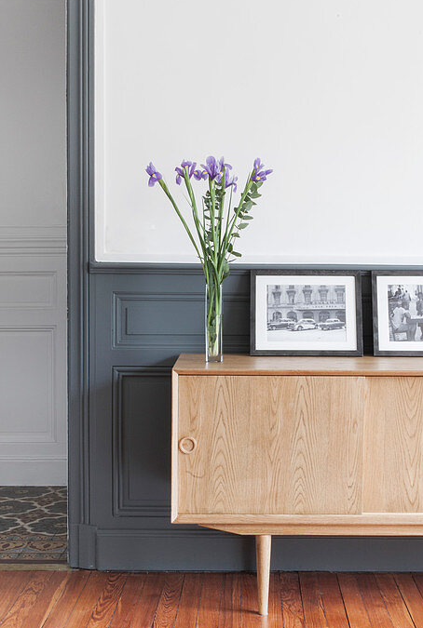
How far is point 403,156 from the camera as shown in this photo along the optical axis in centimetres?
274

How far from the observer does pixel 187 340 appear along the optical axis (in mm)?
2763

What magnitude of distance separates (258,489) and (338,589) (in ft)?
1.81

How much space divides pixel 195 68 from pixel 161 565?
67.4 inches

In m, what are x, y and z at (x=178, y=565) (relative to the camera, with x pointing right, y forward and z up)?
(-0.12, 2.79, -0.86)

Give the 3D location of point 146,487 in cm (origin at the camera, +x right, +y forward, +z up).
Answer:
(-23, 279, -60)

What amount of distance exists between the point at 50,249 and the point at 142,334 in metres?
1.10

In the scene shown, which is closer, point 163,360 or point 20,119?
point 163,360

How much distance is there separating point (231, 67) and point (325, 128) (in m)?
0.38

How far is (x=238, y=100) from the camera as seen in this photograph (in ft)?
8.86

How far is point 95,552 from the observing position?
279 centimetres

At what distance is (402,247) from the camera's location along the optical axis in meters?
2.76

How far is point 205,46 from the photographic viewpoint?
2680 millimetres

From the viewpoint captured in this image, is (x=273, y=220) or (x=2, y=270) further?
(x=2, y=270)

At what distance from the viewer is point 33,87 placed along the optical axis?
11.8 feet

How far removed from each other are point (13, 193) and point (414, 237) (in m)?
1.86

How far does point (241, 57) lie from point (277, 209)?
53cm

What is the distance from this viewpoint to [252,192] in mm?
2518

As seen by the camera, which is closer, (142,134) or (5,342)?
(142,134)

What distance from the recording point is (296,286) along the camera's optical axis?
2.72m

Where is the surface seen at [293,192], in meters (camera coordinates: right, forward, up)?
(0.28, 2.73, 0.42)
